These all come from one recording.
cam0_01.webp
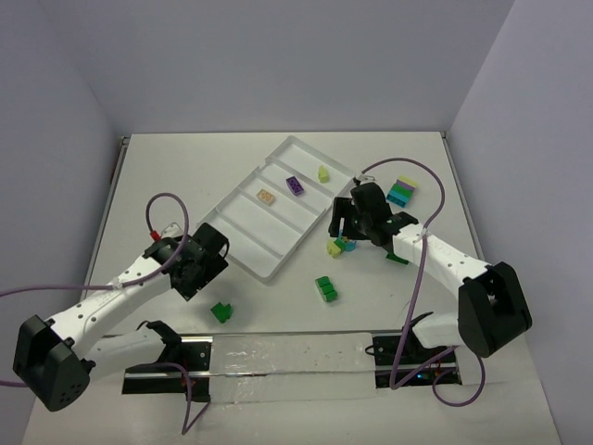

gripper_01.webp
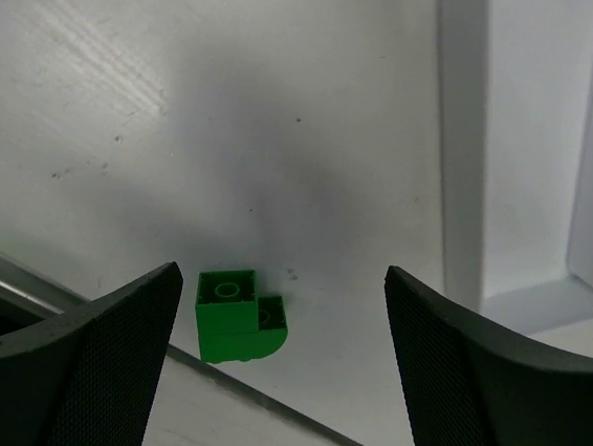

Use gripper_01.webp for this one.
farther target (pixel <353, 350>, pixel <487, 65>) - pixel <353, 350>
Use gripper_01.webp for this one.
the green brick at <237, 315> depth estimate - 8 inches
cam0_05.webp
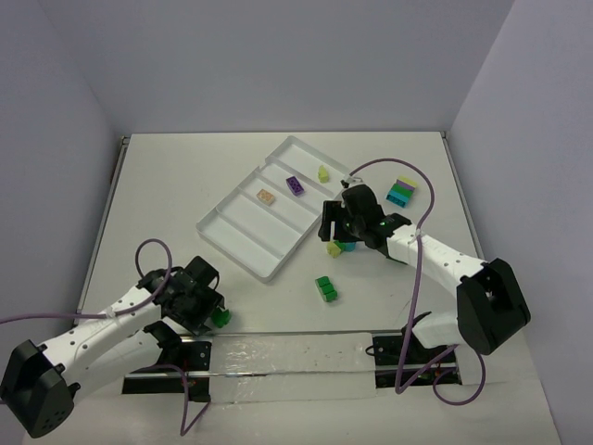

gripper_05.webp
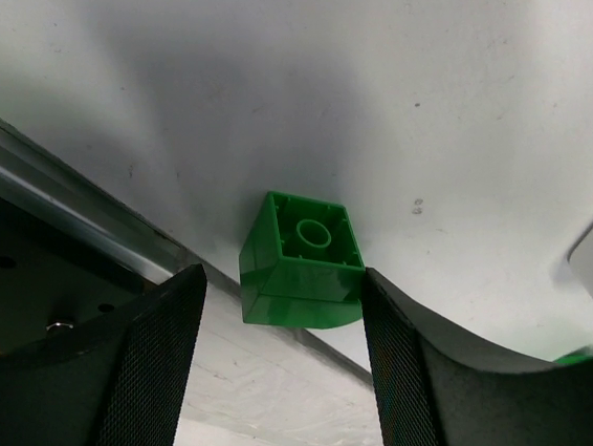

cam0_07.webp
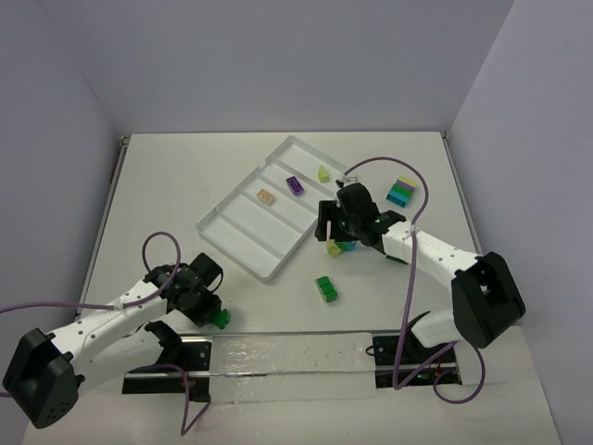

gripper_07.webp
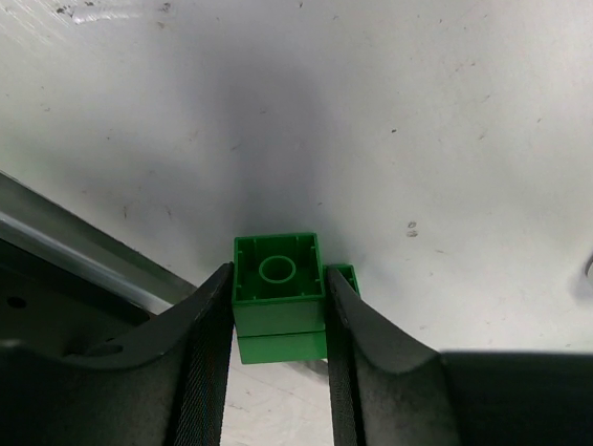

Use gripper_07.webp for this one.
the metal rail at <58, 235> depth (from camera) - 6 inches
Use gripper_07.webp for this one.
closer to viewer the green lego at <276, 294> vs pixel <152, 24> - pixel <152, 24>
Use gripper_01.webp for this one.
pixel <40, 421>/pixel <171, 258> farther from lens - pixel <171, 258>
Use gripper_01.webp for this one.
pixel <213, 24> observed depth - 7 inches
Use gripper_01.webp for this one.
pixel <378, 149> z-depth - 8 inches
